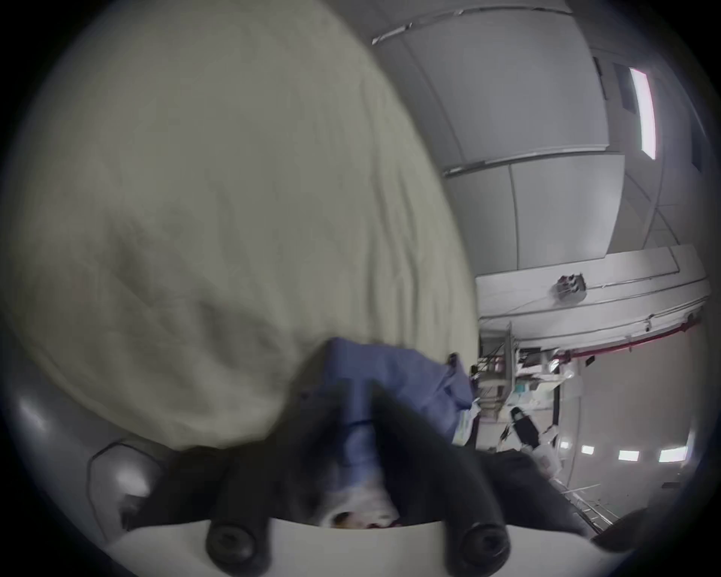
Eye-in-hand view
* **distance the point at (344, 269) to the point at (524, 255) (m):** 2.152
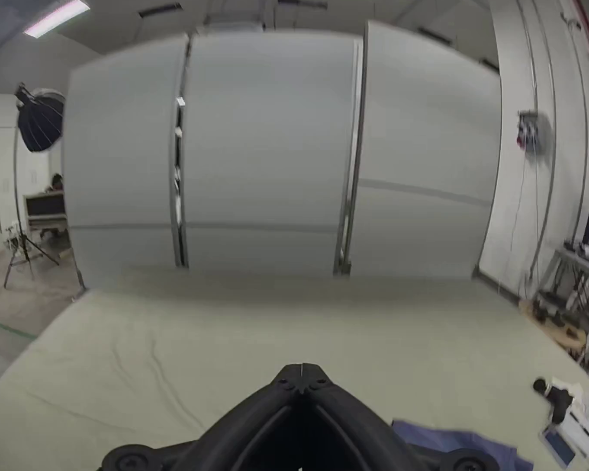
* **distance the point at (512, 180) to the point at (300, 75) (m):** 2.182
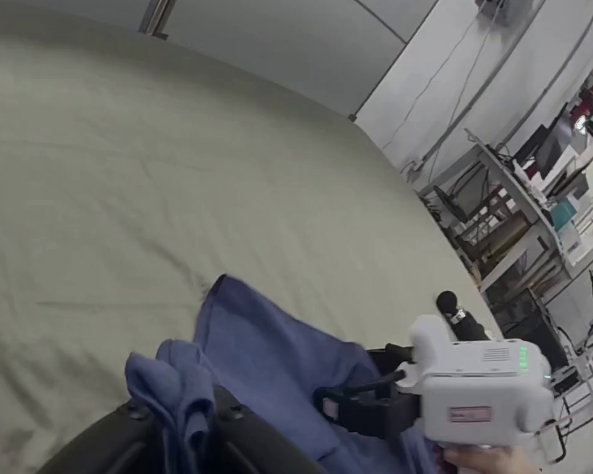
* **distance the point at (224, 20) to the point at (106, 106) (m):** 0.991
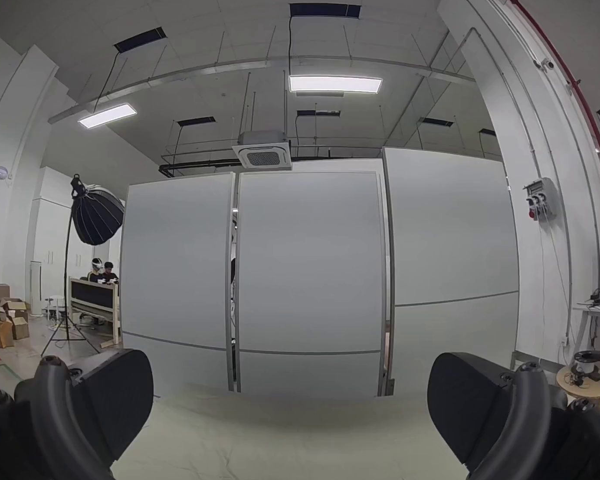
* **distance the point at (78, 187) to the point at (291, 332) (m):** 3.078
